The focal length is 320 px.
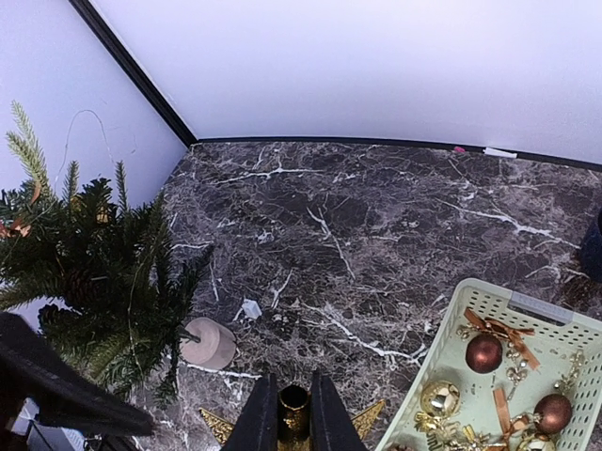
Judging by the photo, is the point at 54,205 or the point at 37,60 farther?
the point at 37,60

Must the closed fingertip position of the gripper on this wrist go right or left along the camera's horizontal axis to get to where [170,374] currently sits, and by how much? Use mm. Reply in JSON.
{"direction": "left", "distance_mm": 124}

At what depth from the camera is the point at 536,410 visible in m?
0.251

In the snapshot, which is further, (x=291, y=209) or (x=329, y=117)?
(x=329, y=117)

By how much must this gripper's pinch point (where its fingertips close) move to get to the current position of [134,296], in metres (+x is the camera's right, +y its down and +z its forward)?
(-0.144, 0.012, 0.171)

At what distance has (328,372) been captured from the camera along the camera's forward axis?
0.407m

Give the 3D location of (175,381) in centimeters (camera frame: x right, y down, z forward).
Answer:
(-11.7, 15.4, 28.2)

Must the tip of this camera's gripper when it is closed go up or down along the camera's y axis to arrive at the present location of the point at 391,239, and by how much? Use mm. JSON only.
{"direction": "up", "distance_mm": 32}

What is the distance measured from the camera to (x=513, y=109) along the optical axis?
1.404 feet

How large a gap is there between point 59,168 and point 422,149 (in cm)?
79.2

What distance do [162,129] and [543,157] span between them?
0.932m

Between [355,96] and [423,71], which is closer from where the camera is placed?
[423,71]

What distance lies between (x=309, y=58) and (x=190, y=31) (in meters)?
0.269

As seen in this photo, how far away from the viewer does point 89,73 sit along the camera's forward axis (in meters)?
0.626

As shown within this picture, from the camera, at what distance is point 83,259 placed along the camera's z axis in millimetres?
253

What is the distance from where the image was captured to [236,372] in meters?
0.456

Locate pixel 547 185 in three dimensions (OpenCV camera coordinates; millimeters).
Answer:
(420, -67, 412)

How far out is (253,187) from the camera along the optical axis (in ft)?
2.199

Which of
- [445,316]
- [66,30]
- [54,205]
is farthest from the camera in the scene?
[66,30]

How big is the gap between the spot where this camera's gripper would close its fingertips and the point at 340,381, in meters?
0.344

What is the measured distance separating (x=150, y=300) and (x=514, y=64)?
0.574m

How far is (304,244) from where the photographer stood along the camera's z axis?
0.541m

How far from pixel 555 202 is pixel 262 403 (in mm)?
538

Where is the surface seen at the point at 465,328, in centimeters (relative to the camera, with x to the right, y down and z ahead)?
(22.3, 13.2, 36.1)

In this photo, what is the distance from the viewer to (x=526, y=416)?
0.264 metres

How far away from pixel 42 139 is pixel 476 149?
91.6cm

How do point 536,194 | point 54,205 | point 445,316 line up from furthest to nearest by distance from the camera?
1. point 536,194
2. point 445,316
3. point 54,205
